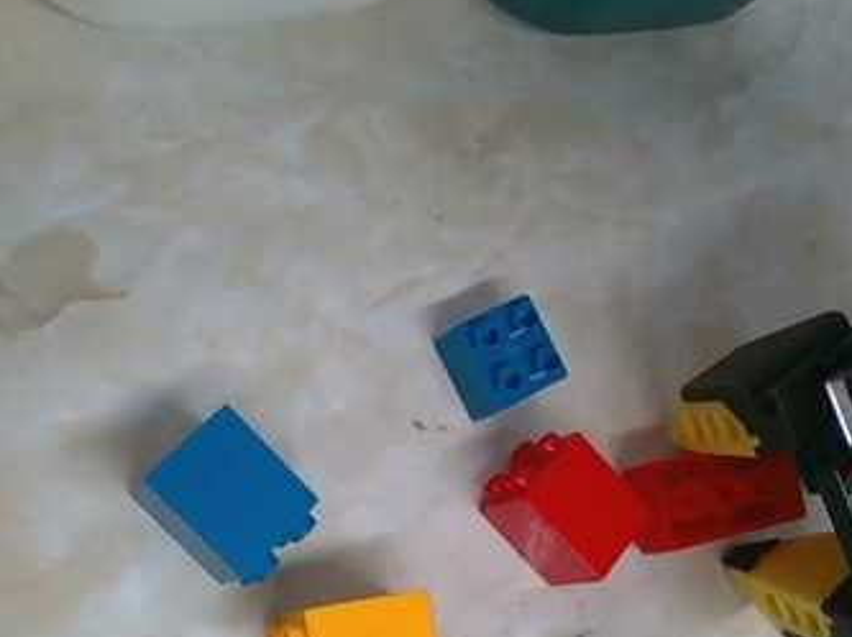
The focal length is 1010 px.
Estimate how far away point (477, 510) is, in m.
0.34
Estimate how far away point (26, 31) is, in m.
0.31
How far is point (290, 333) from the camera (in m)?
0.33
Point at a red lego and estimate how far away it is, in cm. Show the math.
Position in the image: (720, 497)
Edges: (707, 455), (724, 540)
Size in pixels = sqrt((724 - 707)**2 + (540 - 455)**2) = 87 px
Real size ~ 3.1 cm
Depth = focal length * real size / size in pixels = 1010 * 3.1 / 87 = 36.0 cm
